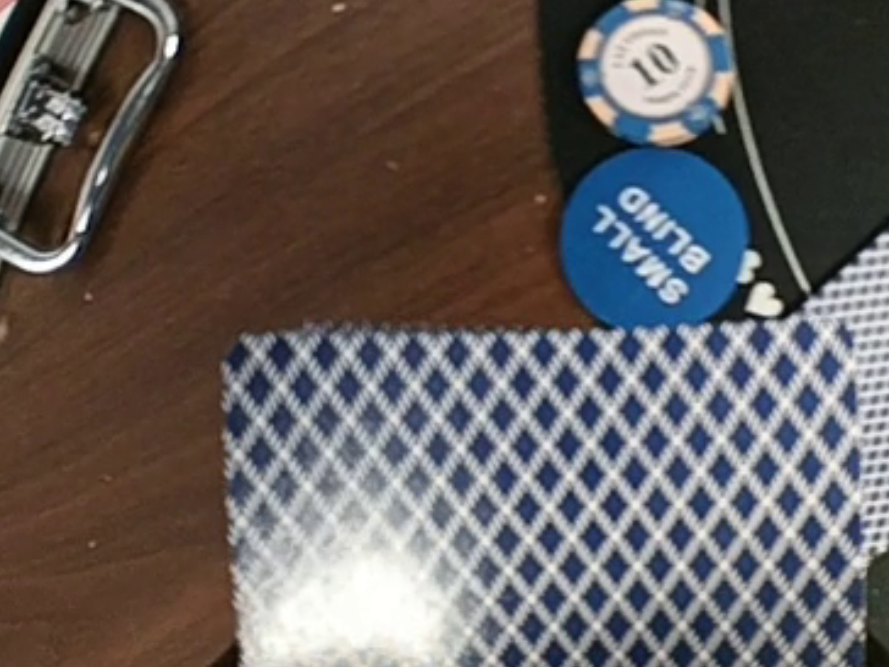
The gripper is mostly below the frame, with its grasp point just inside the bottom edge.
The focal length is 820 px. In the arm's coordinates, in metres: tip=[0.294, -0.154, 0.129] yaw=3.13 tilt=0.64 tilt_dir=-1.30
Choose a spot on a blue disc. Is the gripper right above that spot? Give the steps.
Blue disc: pixel (655, 228)
Spot straight below the gripper: (556, 646)
Offset right in the picture ~ 0.003 m
Offset up in the picture ~ 0.072 m
Picture right, in the arm's axes = (cos(yaw), sin(yaw)) = (cos(3.13), sin(3.13)) = (-1.000, 0.012)
Picture up, in the arm's axes = (-sin(yaw), cos(yaw)) = (-0.012, -1.000)
Move = offset right * picture right + offset up * picture up = 0.003 * (-1.000, 0.012) + 0.072 * (-0.012, -1.000) = (-0.004, -0.072) m
Target = tip + move = (0.294, -0.154) + (-0.004, -0.072) = (0.290, -0.226) m
Length of the move = sqrt((-0.004)**2 + (-0.072)**2) = 0.072 m
Lined up (within 0.02 m)? 0.072 >= 0.02, so no
